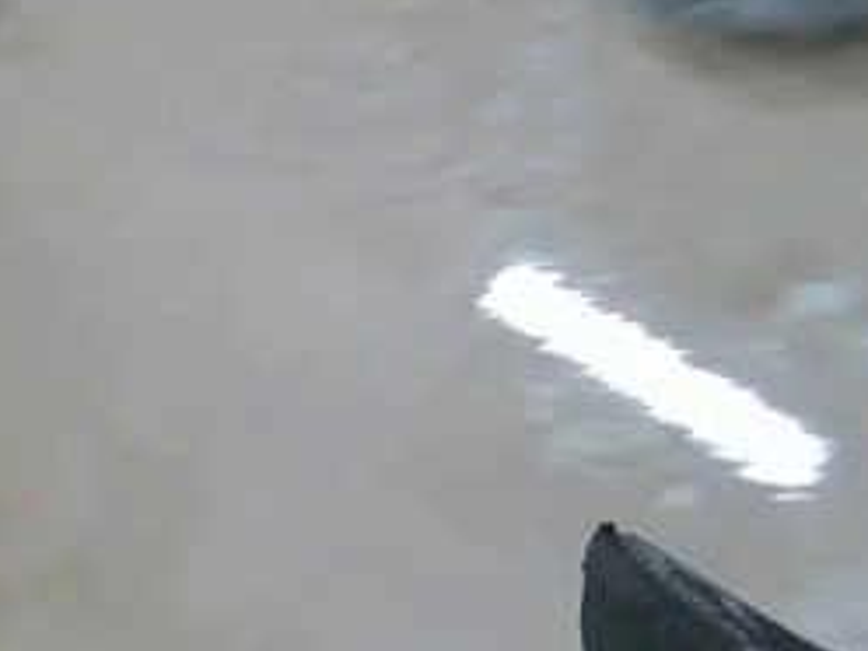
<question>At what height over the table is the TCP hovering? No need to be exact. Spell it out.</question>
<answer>nineteen centimetres</answer>
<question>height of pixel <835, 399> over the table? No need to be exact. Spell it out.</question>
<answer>zero centimetres</answer>
